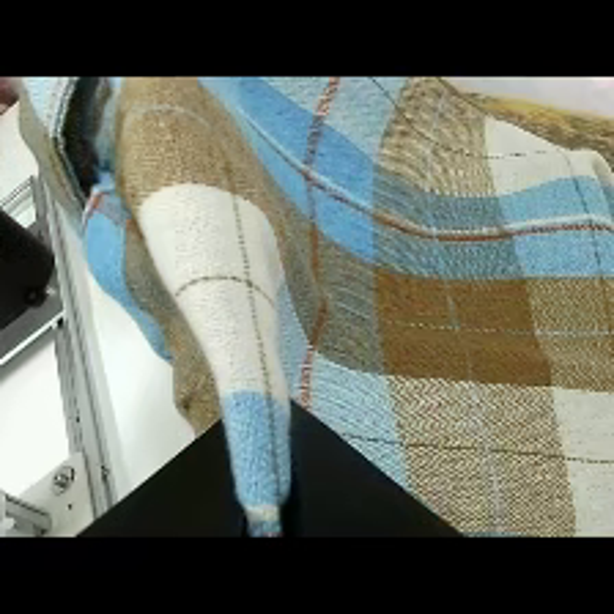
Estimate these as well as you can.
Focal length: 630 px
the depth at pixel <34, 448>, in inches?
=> 20.8 inches.
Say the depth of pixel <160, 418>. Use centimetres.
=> 46.8 centimetres.
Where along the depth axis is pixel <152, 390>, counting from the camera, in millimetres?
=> 489 millimetres.
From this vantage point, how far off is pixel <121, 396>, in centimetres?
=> 50.6 centimetres.
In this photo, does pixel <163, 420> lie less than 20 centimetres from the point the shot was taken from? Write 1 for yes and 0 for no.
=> 0
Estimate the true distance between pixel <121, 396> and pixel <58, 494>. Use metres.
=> 0.088 metres.
